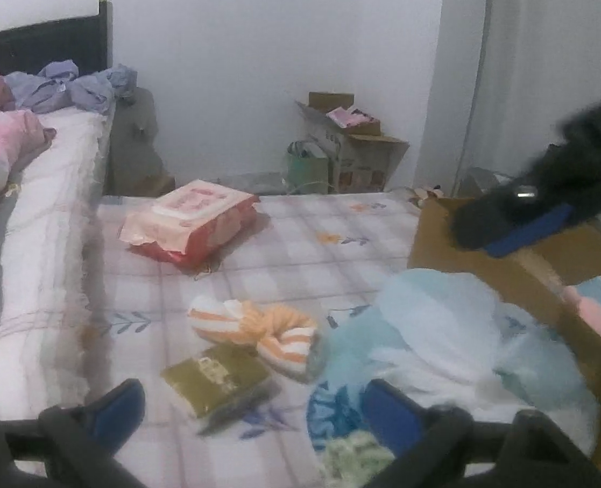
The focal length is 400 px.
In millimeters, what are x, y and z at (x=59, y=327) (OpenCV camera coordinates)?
(-189, 62, 271)

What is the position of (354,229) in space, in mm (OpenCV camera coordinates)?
(85, -24, 626)

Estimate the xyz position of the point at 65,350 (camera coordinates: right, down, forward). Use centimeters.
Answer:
(-17.7, 7.8, 25.9)

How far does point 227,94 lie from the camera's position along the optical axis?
1.849 m

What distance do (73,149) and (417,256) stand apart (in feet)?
2.315

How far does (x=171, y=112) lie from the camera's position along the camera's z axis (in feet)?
5.860

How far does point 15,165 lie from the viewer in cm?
64.5

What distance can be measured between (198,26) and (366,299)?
5.542ft

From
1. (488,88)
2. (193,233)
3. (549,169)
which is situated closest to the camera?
(549,169)

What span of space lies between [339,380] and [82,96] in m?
1.332

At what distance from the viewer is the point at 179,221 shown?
47.4 cm

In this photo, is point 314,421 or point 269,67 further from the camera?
point 269,67

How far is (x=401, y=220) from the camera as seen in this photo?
0.682 meters

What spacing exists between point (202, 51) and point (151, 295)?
5.366 ft

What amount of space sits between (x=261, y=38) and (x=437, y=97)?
866mm

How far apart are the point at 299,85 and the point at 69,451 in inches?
82.24

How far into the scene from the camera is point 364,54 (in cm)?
193.6

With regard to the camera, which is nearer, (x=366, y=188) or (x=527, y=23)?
(x=527, y=23)

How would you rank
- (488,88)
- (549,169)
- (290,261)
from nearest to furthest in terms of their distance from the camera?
(549,169)
(290,261)
(488,88)

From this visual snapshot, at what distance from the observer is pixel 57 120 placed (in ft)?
3.453

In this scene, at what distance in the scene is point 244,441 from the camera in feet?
0.908

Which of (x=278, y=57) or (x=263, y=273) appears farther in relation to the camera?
(x=278, y=57)

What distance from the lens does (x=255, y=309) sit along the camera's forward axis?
1.189ft
